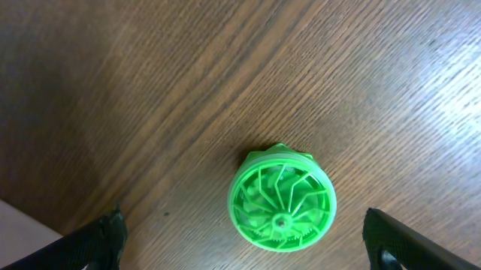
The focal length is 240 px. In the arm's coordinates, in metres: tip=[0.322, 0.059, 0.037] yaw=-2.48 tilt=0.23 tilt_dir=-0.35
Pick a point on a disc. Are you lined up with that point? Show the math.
Disc: at (282, 196)
Where the gripper would land: (243, 196)
Error right in the picture ≈ 0.018 m
Error up in the picture ≈ 0.002 m
Picture right, in the arm's axes = (cos(yaw), sin(yaw)) = (cos(-2.48), sin(-2.48)) = (-0.789, -0.614)
Picture up, in the arm's axes = (-sin(yaw), cos(yaw)) = (0.614, -0.789)
Move = error right × picture right + error up × picture up = 0.018 × (-0.789, -0.614) + 0.002 × (0.614, -0.789) = (-0.013, -0.013) m
Target = tip + move = (0.322, 0.059) + (-0.013, -0.013) = (0.309, 0.046) m
Distance to move = √((-0.013)² + (-0.013)²) = 0.018 m
Lined up (within 0.02 m)? 0.018 < 0.02, so yes
